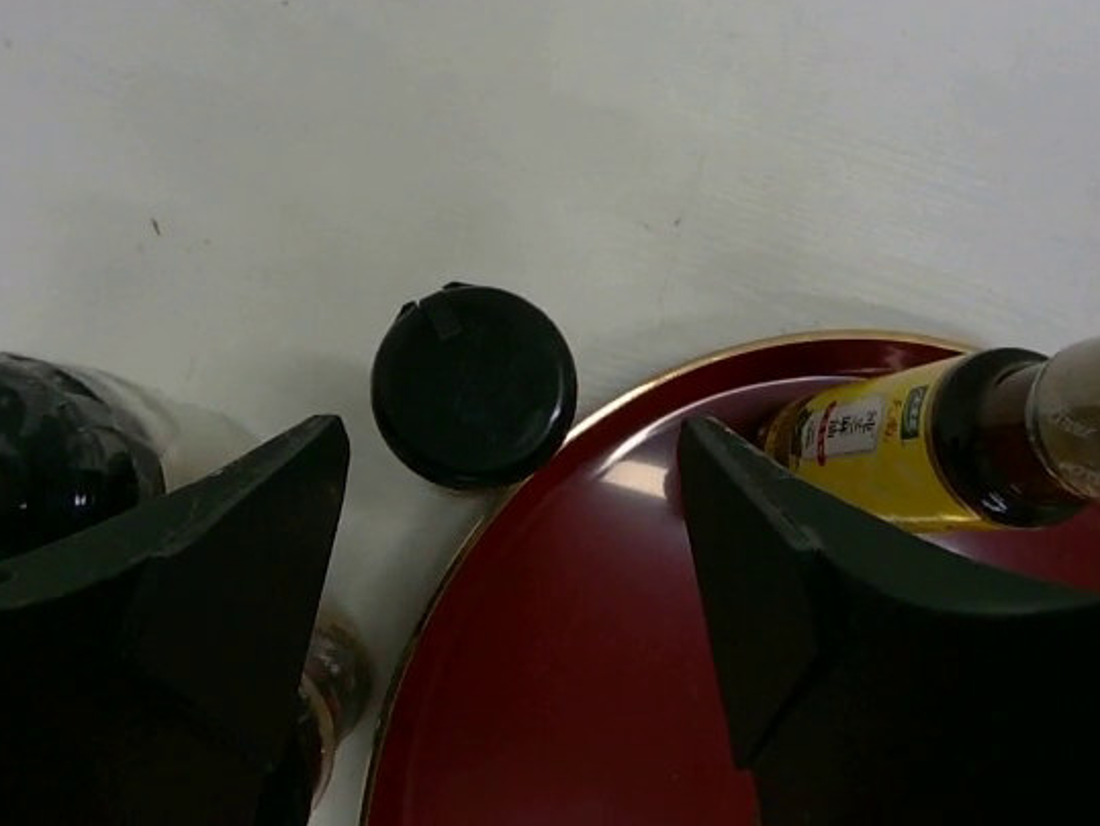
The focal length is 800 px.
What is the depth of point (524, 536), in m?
0.249
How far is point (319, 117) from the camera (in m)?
0.276
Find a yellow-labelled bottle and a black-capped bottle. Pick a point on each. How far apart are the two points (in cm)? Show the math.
Yellow-labelled bottle: pixel (898, 448), depth ≈ 17.3 cm
Black-capped bottle: pixel (475, 387), depth ≈ 15.6 cm
Offset in the image plane ≈ 9.2 cm
Depth offset = 17.3 - 15.6 = 1.7 cm
Total distance = √(offset in the image plane² + depth offset²) = √(9.2² + 1.7²) = 9.4 cm
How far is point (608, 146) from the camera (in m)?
0.283
